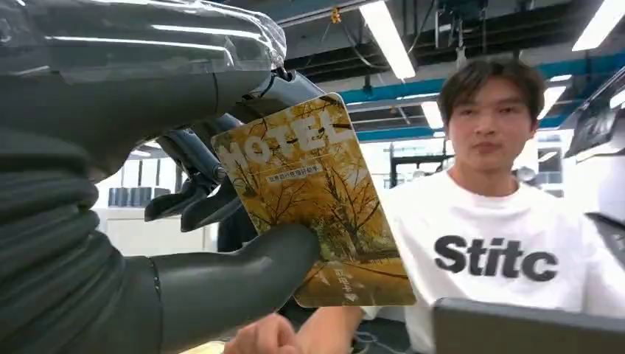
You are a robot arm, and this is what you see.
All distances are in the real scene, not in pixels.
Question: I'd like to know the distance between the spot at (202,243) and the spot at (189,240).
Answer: roughly 2.9 cm

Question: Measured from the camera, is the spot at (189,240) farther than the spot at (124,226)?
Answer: yes

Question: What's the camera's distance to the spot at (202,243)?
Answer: roughly 58.9 cm

